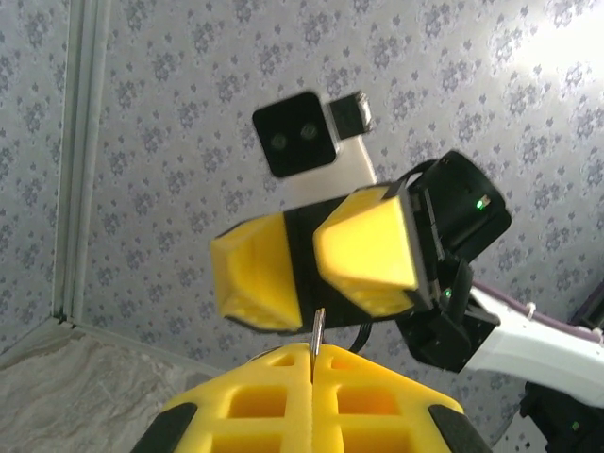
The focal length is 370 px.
Is point (344,130) farther from the camera than point (534,48)?
=> no
Does point (23,106) lie farther from the camera than point (486,302)?
=> yes
Of point (353,355) and point (44,403), which sits deeper in the scene?
=> point (44,403)
Compute the depth of point (526,88) in camera coordinates. A rough figure will do.
=> 58 centimetres
Point (534,48) and point (486,302): distance? A rough figure will do.
=> 45 centimetres
Judging from the image, how far is point (44,403) from point (526,88)? A rough figure will do.
=> 94 centimetres
Roughly how far is point (353,355) from point (23,106) in the actual scene? A rough figure will do.
=> 68 centimetres
